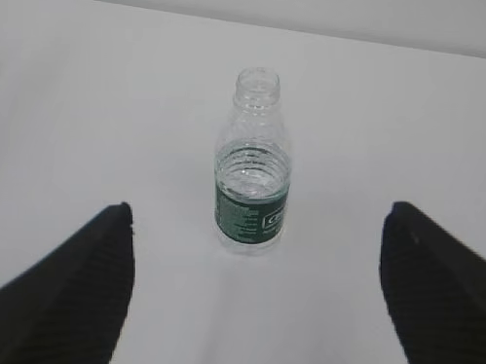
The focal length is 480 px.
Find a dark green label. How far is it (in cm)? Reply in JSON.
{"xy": [249, 222], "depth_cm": 37.0}
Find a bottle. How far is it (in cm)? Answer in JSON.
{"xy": [253, 147], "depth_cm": 33.8}
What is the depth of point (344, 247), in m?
0.424
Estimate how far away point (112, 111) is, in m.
0.529
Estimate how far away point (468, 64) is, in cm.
63.0
